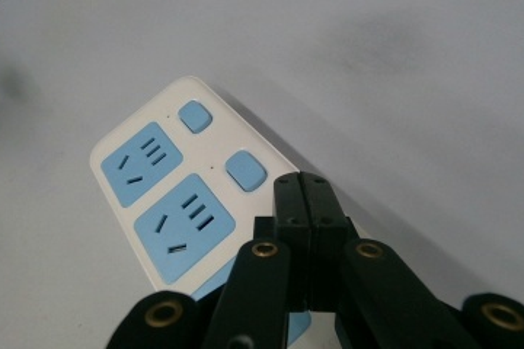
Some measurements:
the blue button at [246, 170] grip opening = 1.1 cm.
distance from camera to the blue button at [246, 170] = 12.7 cm.
